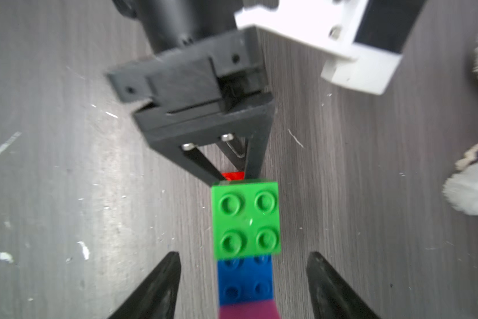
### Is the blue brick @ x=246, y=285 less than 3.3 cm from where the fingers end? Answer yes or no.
yes

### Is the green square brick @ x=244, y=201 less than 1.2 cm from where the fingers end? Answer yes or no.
no

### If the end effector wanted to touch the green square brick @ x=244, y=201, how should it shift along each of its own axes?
0.3 cm left, 2.8 cm up and 0.8 cm forward

